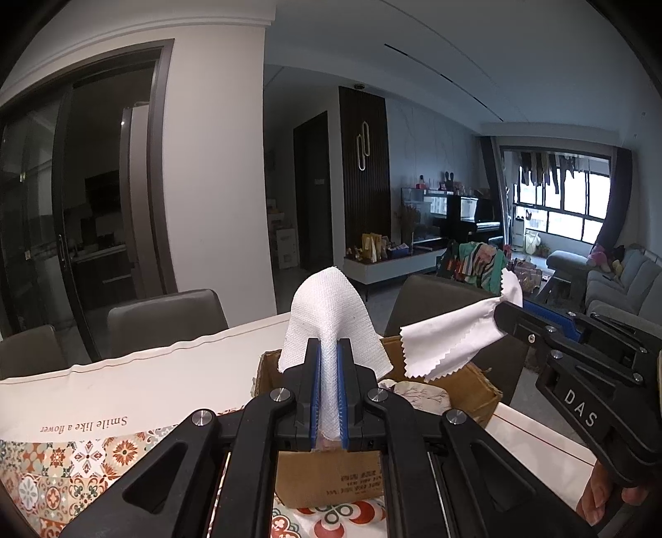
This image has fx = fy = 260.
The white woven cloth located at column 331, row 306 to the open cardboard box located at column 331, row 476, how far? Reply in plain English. Straight-line distance, the white woven cloth located at column 331, row 306 to the open cardboard box located at column 331, row 476: 168 millimeters.
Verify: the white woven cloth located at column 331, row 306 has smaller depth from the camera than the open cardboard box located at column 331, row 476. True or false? true
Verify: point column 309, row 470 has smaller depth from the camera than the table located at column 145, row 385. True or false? true
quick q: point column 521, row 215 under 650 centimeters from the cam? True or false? true
